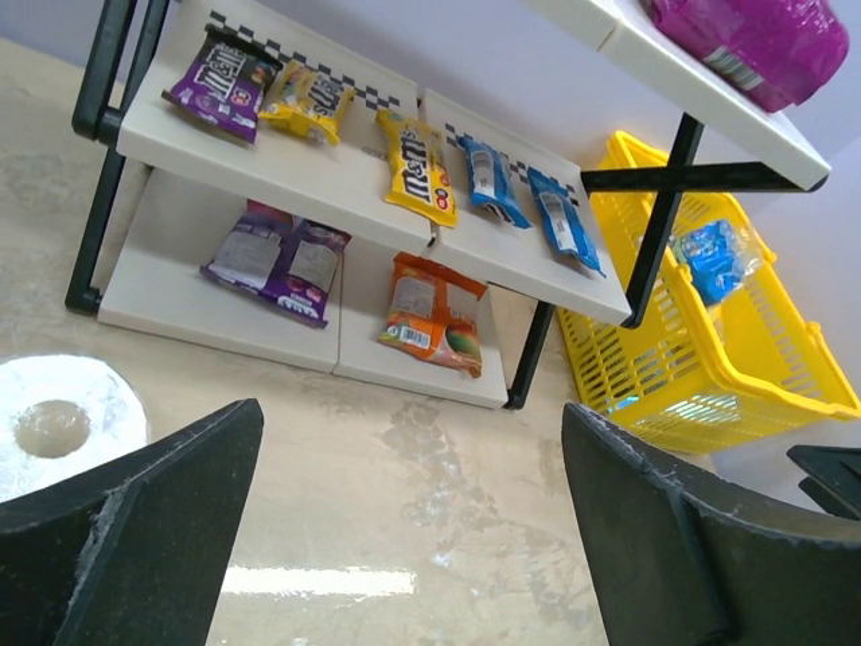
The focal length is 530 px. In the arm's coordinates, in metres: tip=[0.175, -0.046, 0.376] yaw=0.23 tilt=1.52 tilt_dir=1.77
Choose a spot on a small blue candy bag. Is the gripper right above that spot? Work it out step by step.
Small blue candy bag: at (563, 228)
Spot straight below the gripper: (191, 619)
Error right in the picture ≈ 0.219 m
Error up in the picture ≈ 0.322 m
Picture right, in the arm's axes = (cos(yaw), sin(yaw)) = (cos(0.23), sin(0.23)) = (0.974, 0.228)
Picture up, in the arm's axes = (-sin(yaw), cos(yaw)) = (-0.228, 0.974)
Move = error right × picture right + error up × picture up = 0.219 × (0.974, 0.228) + 0.322 × (-0.228, 0.974) = (0.140, 0.364) m
Target = tip + move = (0.175, -0.046) + (0.140, 0.364) = (0.315, 0.318) m
Length of the move = √(0.140² + 0.364²) = 0.390 m
Lined up (within 0.02 m)? 0.390 ≥ 0.02, so no
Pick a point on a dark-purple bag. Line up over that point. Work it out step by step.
Dark-purple bag: at (778, 50)
Spot straight below the gripper: (191, 619)
Error right in the picture ≈ 0.222 m
Error up in the picture ≈ 0.288 m
Picture right, in the arm's axes = (cos(yaw), sin(yaw)) = (cos(0.23), sin(0.23)) = (0.974, 0.228)
Picture up, in the arm's axes = (-sin(yaw), cos(yaw)) = (-0.228, 0.974)
Move = error right × picture right + error up × picture up = 0.222 × (0.974, 0.228) + 0.288 × (-0.228, 0.974) = (0.151, 0.331) m
Target = tip + move = (0.175, -0.046) + (0.151, 0.331) = (0.326, 0.285) m
Length of the move = √(0.151² + 0.331²) = 0.364 m
Lined up before the move (within 0.02 m)? 0.364 ≥ 0.02, so no
